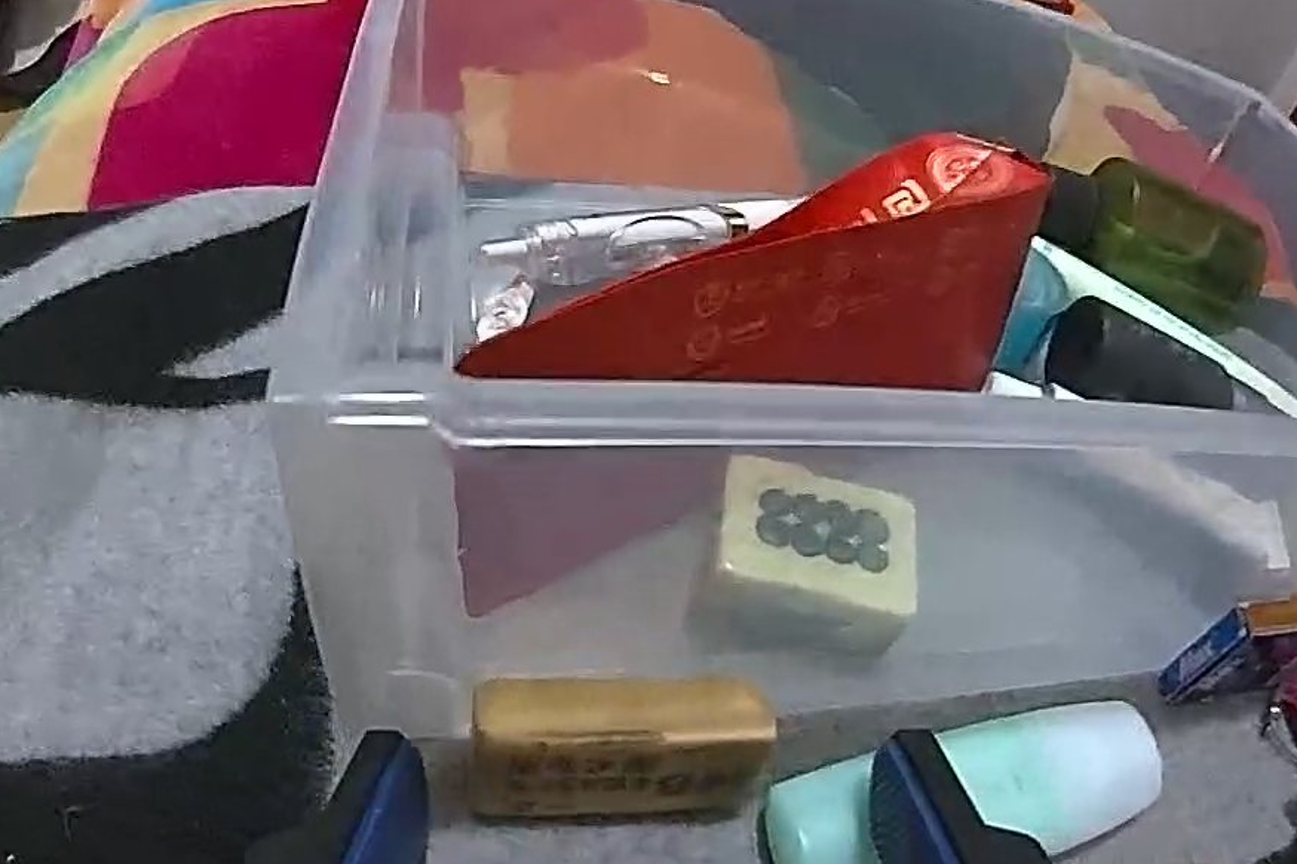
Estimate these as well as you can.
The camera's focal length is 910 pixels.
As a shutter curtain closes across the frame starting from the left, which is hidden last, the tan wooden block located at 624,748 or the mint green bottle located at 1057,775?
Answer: the mint green bottle
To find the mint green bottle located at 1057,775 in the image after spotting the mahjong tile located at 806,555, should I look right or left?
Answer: right
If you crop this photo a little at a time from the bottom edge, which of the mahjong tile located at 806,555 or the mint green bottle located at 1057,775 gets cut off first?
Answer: the mint green bottle
